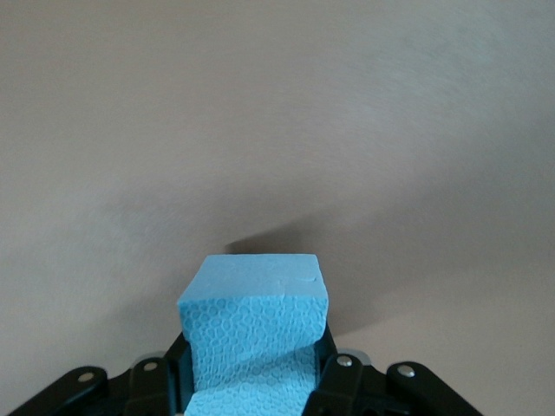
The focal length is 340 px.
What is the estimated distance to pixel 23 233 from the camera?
0.204 metres

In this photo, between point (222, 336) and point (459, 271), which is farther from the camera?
point (459, 271)

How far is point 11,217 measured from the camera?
0.203 m

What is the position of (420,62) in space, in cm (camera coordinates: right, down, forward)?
(7.4, -7.7, 17.6)

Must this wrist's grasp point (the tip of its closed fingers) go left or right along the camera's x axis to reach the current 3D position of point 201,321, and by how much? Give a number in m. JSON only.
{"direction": "left", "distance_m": 0.019}

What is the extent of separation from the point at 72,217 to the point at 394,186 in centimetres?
19.0

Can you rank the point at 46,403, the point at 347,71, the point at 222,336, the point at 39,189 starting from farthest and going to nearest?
1. the point at 39,189
2. the point at 347,71
3. the point at 222,336
4. the point at 46,403

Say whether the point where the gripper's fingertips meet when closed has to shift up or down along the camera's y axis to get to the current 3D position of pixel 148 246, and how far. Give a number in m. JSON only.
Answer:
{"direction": "up", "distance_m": 0.037}

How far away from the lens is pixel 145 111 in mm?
189

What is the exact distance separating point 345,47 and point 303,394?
168 millimetres

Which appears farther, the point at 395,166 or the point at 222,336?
the point at 395,166

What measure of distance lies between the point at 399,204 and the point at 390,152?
29 millimetres

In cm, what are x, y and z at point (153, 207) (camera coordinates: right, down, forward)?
(-7.4, -0.1, 19.6)

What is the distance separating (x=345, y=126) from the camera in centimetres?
18.3

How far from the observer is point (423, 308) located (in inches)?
7.68

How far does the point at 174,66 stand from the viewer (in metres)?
0.184

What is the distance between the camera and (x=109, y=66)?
0.612ft

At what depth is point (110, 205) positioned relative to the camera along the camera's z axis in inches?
7.80

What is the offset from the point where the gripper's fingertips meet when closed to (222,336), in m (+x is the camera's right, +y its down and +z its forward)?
(-0.011, -0.010, -0.034)

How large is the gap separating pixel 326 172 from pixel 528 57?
0.119m

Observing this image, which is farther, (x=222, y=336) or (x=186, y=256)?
(x=186, y=256)

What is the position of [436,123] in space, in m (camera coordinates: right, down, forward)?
(0.084, -0.046, 0.180)

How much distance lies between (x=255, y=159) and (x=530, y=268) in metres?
0.167

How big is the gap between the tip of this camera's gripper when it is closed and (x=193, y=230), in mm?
70

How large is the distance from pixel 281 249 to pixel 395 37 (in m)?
0.130

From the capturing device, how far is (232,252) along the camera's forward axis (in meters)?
0.197

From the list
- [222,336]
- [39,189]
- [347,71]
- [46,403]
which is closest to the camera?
[46,403]
